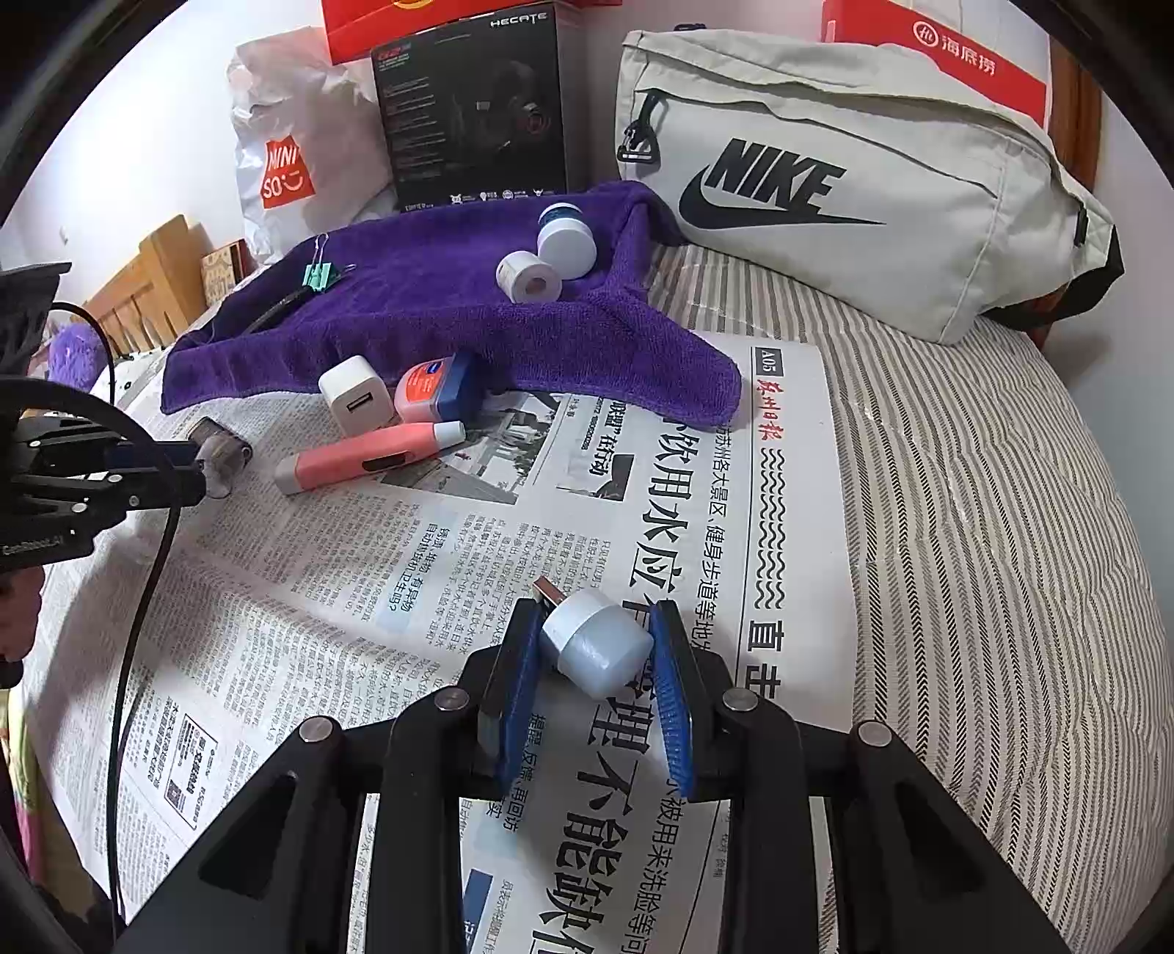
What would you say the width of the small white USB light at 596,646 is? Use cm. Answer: about 2.1 cm
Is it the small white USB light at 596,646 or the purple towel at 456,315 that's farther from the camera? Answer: the purple towel
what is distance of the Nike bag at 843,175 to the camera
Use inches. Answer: about 7.5 in
